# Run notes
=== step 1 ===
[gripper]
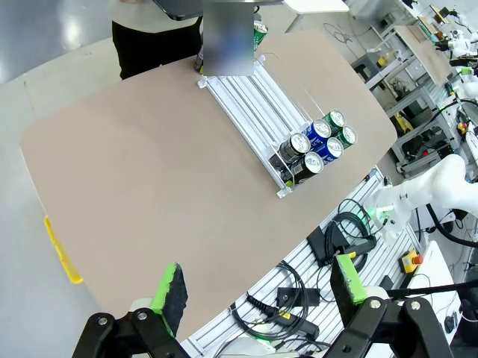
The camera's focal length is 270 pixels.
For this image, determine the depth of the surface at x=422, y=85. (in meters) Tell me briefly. 1.716 m or so.
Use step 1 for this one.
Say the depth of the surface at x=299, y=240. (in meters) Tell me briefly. Estimated at 0.669 m.
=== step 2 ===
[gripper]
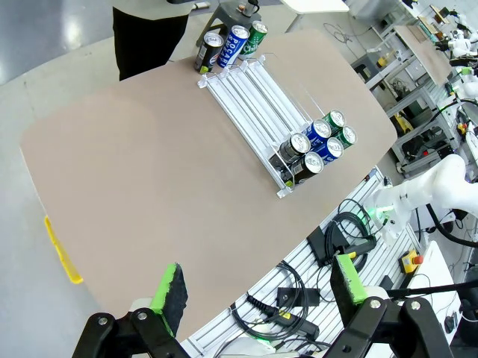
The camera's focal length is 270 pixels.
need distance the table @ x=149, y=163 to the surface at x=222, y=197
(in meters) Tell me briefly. About 0.185 m.
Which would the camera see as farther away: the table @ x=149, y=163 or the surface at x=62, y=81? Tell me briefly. My answer is the surface at x=62, y=81.
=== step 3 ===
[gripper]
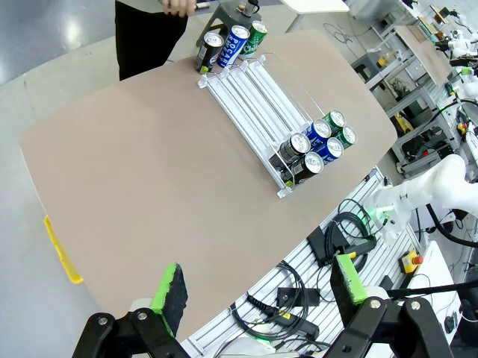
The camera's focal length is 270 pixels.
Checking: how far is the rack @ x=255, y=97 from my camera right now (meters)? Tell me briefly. Roughly 0.745 m from the viewpoint.
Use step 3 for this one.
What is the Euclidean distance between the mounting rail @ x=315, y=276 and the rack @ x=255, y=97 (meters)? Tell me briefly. About 0.587 m apart.
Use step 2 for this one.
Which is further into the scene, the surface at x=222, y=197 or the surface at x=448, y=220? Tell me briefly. The surface at x=448, y=220 is deeper.
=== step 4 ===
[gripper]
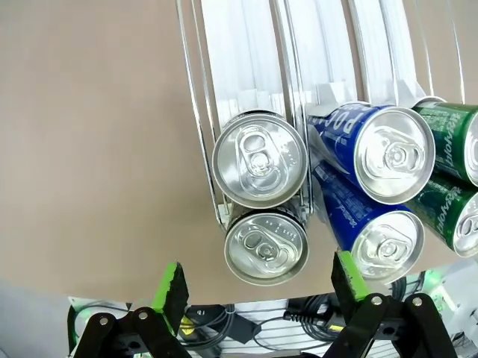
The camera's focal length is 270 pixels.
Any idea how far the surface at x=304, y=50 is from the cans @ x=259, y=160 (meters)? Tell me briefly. 0.152 m or so.
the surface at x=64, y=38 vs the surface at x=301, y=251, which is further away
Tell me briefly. The surface at x=64, y=38 is deeper.
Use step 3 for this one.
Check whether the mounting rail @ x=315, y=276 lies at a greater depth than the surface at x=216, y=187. yes
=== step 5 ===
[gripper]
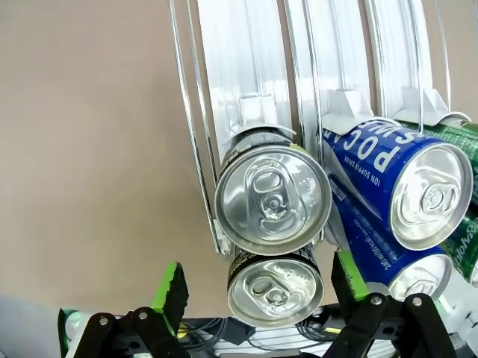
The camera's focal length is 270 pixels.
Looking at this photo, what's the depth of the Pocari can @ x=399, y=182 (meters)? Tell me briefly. Maybe 0.097 m.
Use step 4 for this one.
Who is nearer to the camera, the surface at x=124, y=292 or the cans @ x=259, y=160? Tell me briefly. Going with the cans @ x=259, y=160.
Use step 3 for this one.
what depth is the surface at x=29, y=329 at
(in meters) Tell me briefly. Maybe 0.926 m.
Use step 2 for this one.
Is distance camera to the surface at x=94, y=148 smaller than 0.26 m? no
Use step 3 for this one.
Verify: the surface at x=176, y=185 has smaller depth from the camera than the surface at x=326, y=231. yes
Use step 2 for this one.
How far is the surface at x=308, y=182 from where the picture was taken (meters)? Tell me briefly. The surface at x=308, y=182 sits about 0.733 m away.
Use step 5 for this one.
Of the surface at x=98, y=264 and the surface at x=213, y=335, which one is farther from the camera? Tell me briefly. That would be the surface at x=213, y=335.
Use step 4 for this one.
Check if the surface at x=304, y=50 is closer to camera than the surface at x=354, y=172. no
